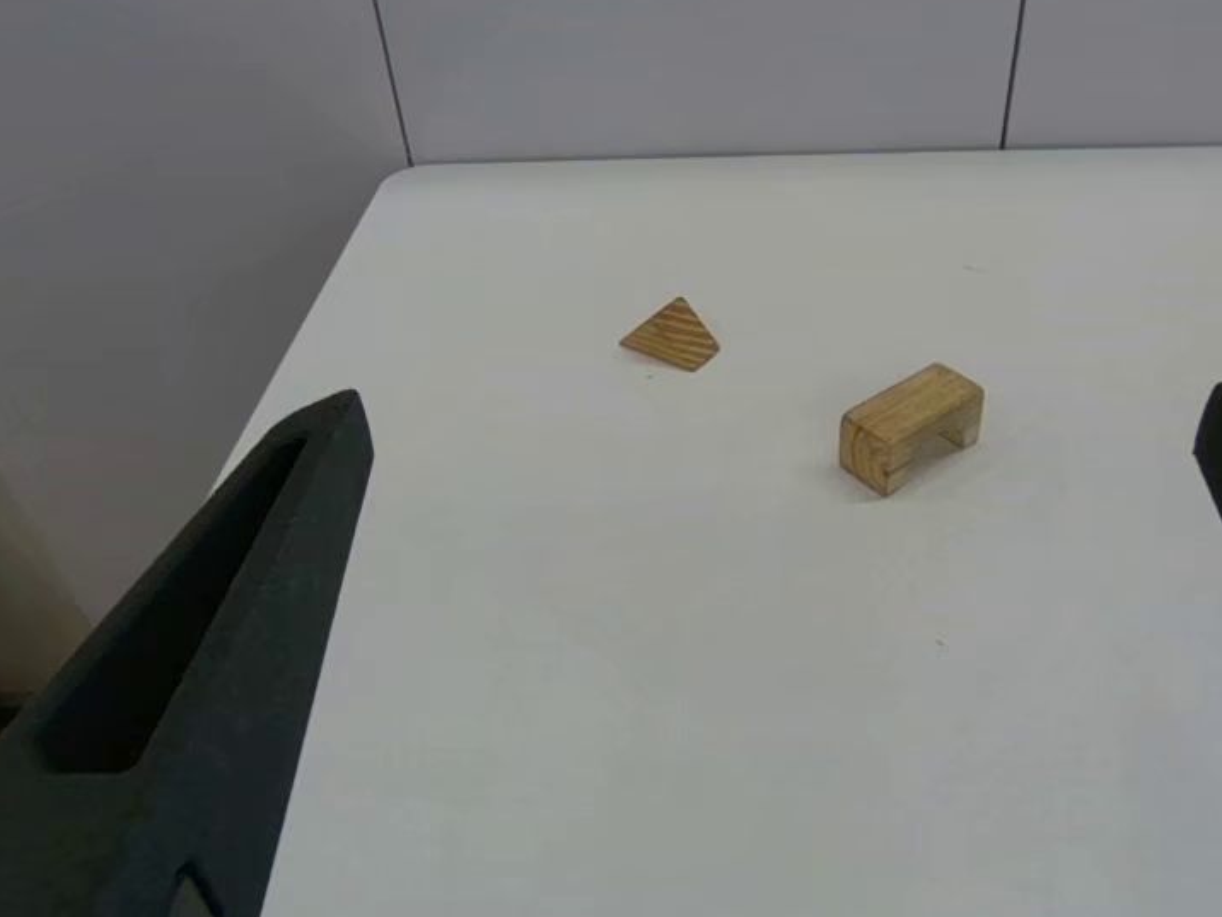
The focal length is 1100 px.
So how far away from us is the arched block at pixel (913,427) in this picture? Use a full sentence. The picture puts the arched block at pixel (913,427) at a depth of 46.6cm.
How long would a straight line from the arched block at pixel (913,427) to the triangular block at pixel (671,333) be? Use a full sentence. Going straight from the arched block at pixel (913,427) to the triangular block at pixel (671,333) covers 15.8cm.
How much does the arched block at pixel (913,427) measure along its longest side? Use a full sentence. At its longest, the arched block at pixel (913,427) measures roughly 7.0cm.
Can I get the width of the arched block at pixel (913,427)? Use a full sentence. The real width of the arched block at pixel (913,427) is roughly 3.8cm.
